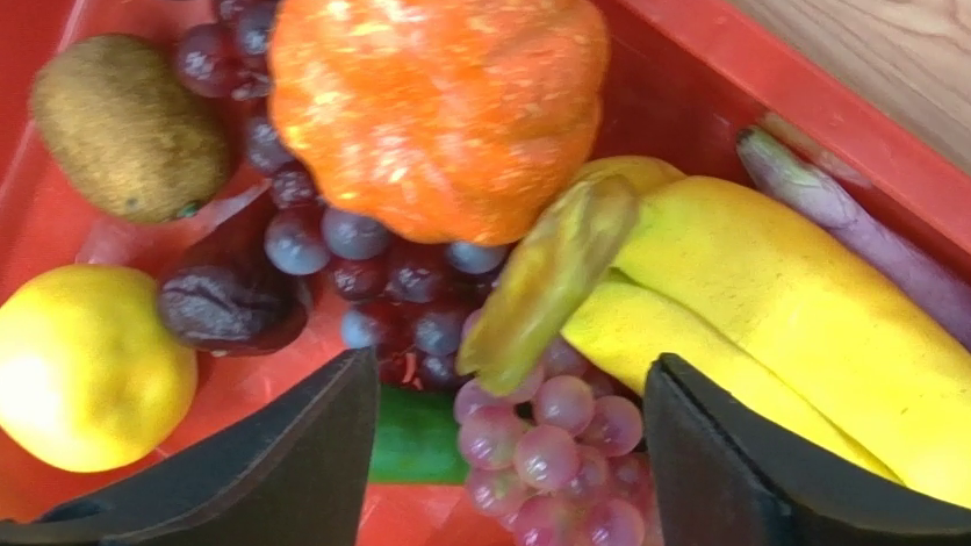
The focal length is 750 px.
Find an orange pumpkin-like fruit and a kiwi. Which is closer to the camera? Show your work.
Orange pumpkin-like fruit: pixel (438, 56), depth ≈ 14.9 cm
Kiwi: pixel (124, 126), depth ≈ 24.2 cm
Comparison: 14.9 < 24.2
Closer: orange pumpkin-like fruit
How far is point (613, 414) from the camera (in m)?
0.223
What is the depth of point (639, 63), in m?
0.244
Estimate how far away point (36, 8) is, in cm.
26.2
